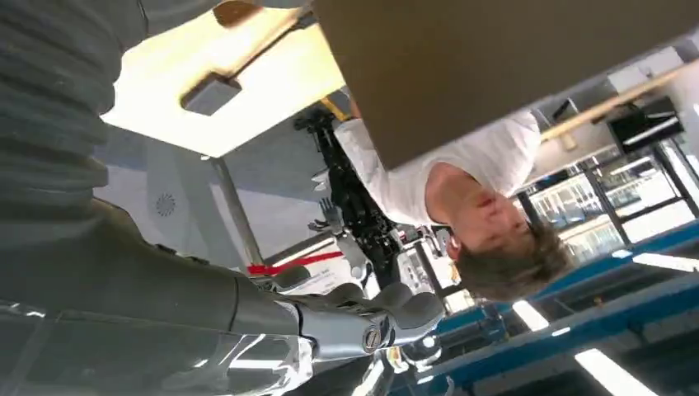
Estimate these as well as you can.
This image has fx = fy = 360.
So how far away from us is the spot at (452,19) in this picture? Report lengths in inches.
I'd estimate 10.6 in.

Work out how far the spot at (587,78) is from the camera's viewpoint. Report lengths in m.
Around 0.234 m.

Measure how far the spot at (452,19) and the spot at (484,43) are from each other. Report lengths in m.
Just about 0.032 m.

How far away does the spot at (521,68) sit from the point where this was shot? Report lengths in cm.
24.7 cm, roughly.

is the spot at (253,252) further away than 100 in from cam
No.

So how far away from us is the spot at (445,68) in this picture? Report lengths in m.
0.266 m.

